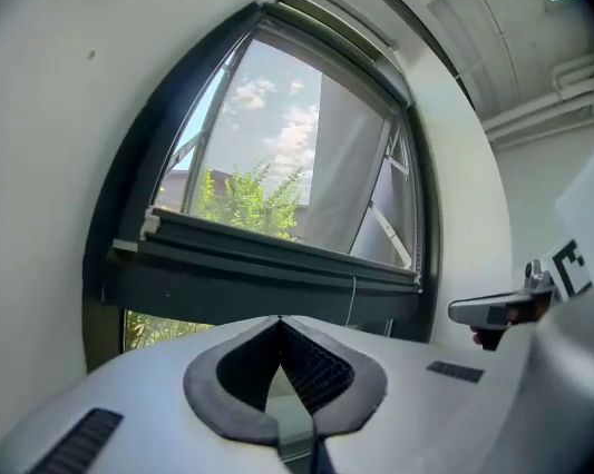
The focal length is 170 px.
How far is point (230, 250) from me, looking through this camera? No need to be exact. 8 in
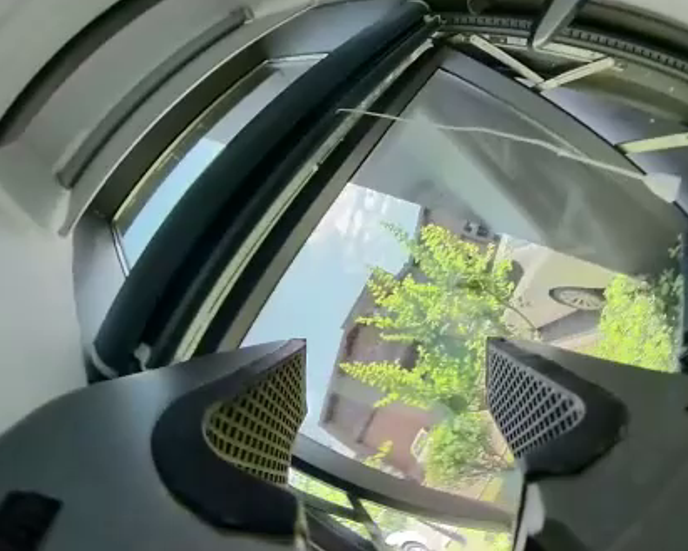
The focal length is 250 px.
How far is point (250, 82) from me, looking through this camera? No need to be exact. 29 in
